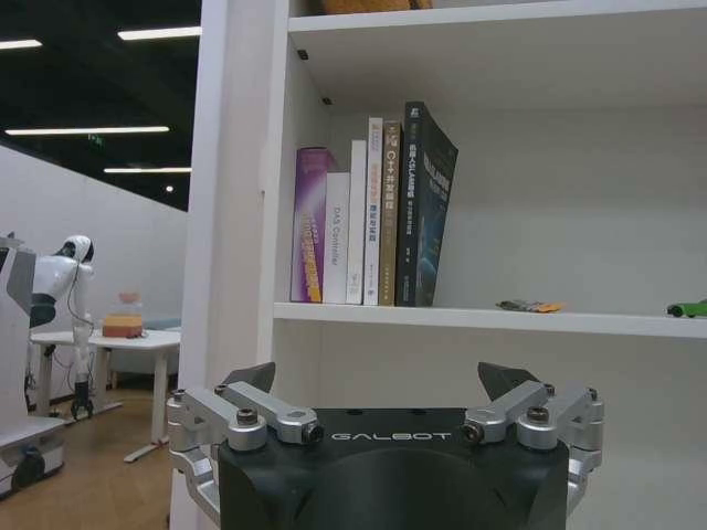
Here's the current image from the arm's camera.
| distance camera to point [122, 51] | 176.4 in |
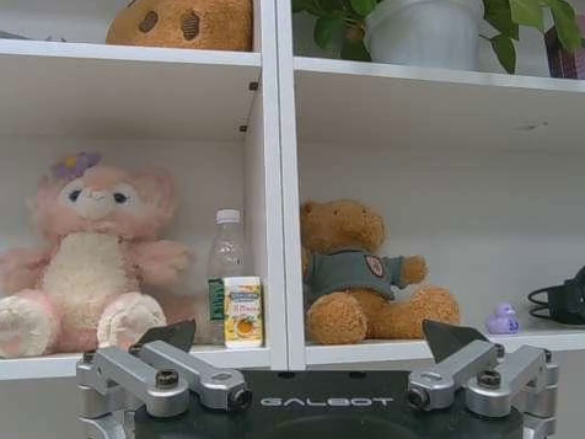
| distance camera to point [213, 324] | 25.0 in |
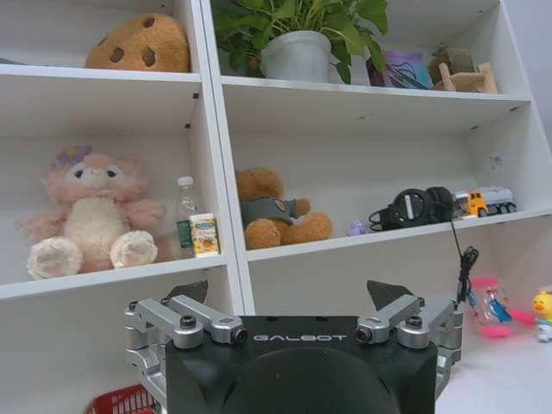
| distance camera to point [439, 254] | 42.3 in |
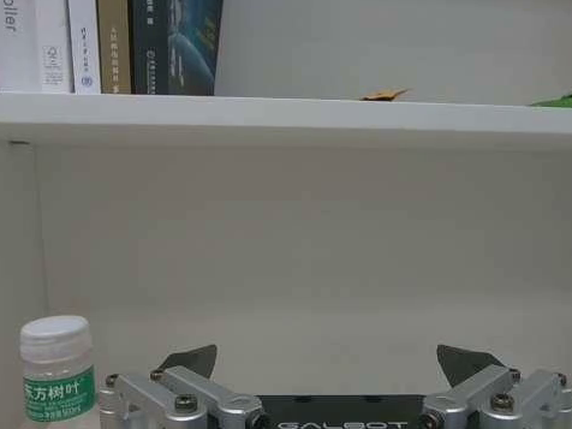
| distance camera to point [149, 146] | 19.8 in |
